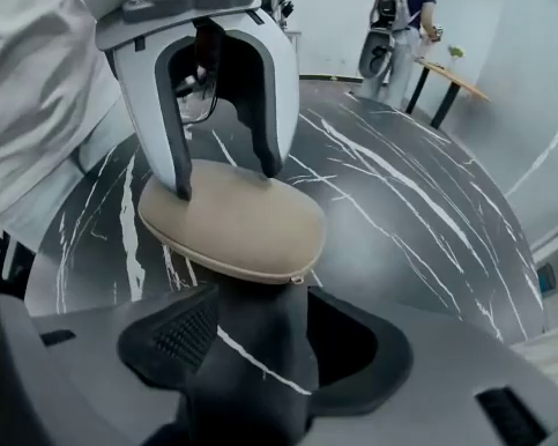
Question: What is the depth value of the point at (300, 319), in m? Roughly is fine.
Answer: 0.13 meters

Question: What is the depth value of the point at (341, 269), in m? Roughly is fine.
Answer: 0.15 meters

Question: Depth to the point at (329, 108), please. In m, please. Roughly is fine.
Answer: 0.29 meters

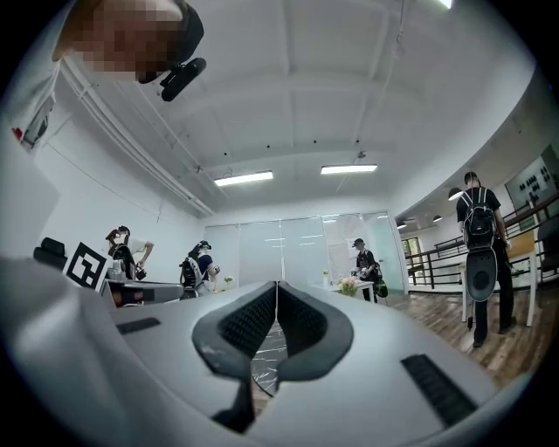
Question: What is the depth value of the point at (333, 235), in m? Roughly is fine.
Answer: 3.09 meters

Question: What is the depth value of the point at (231, 244), in m? Roughly is fine.
Answer: 3.23 meters

Question: Depth to the point at (396, 195), please. In m, please. Roughly is fine.
Answer: 2.88 meters

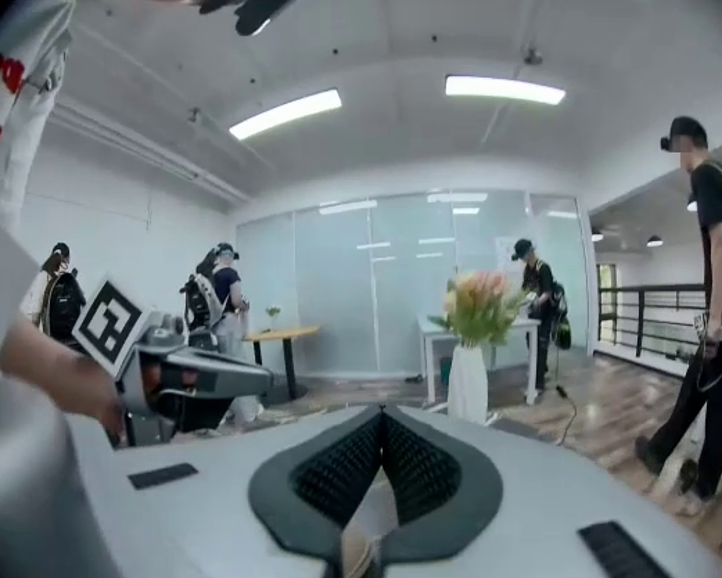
Question: What is the depth value of the point at (456, 179), in m? Roughly is fine.
Answer: 2.45 meters

Question: What is the depth value of the point at (318, 218), in m? Roughly is fine.
Answer: 2.87 meters

Question: Depth to the point at (460, 348), please. In m, please. Roughly is fine.
Answer: 0.33 meters

